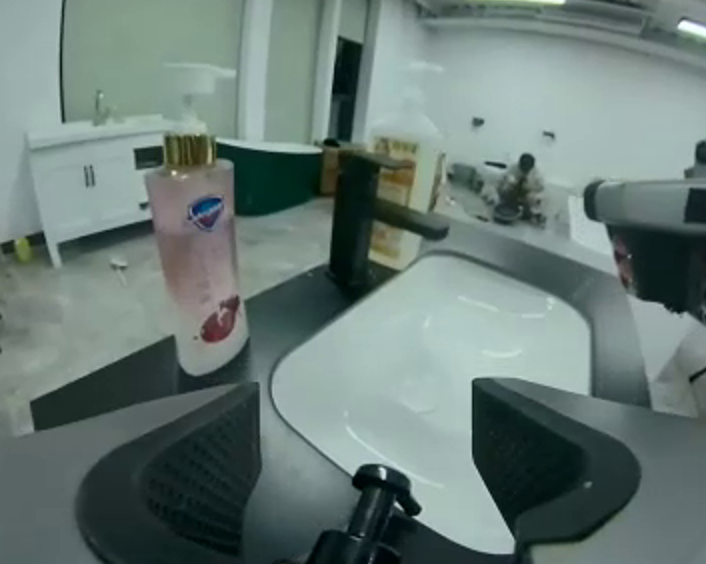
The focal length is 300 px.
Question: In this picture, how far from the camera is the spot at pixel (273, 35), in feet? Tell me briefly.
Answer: 7.7 feet from the camera.

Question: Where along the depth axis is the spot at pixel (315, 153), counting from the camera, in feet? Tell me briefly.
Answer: About 8.9 feet from the camera.

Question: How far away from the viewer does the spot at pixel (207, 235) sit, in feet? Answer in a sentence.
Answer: Its depth is about 0.7 feet.

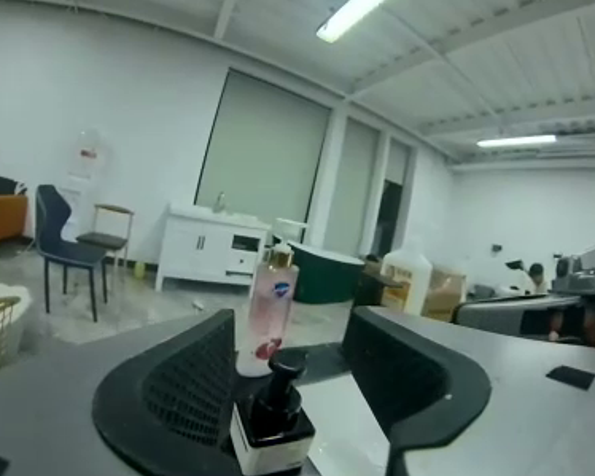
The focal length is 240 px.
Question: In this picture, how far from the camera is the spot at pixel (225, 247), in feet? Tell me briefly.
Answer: 7.6 feet from the camera.

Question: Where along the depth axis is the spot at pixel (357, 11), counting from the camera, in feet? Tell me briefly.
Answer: About 4.2 feet from the camera.

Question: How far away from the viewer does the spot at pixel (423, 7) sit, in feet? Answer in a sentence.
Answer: Its depth is about 4.4 feet.

